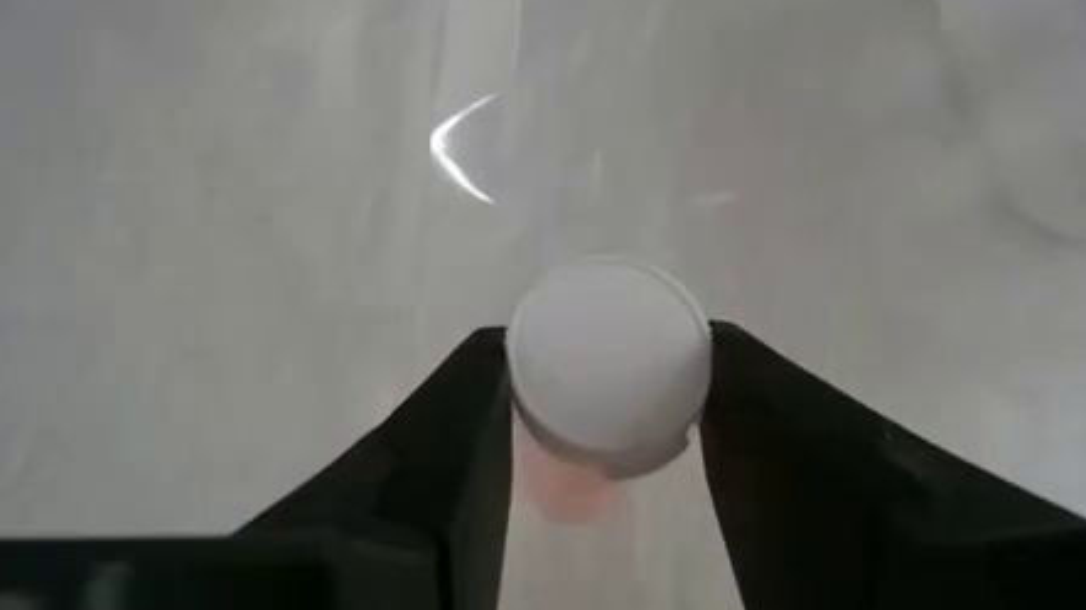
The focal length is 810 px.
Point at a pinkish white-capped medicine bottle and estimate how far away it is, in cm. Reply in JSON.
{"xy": [605, 372], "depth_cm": 9.7}
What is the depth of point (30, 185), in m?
0.20
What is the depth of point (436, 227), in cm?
20.4
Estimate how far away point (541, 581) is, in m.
0.17
